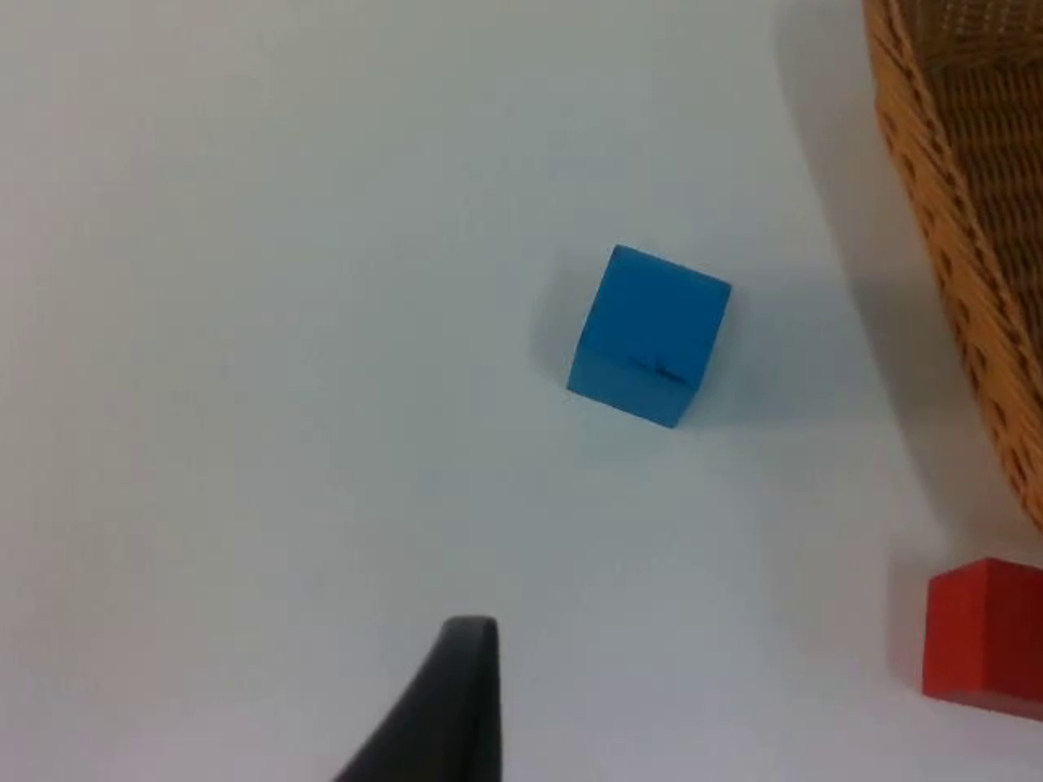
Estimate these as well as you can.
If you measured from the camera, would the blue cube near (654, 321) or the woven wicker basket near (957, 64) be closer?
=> The blue cube.
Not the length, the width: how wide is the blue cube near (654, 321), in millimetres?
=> 48 mm.
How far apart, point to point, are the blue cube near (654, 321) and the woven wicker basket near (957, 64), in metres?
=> 0.228 m.
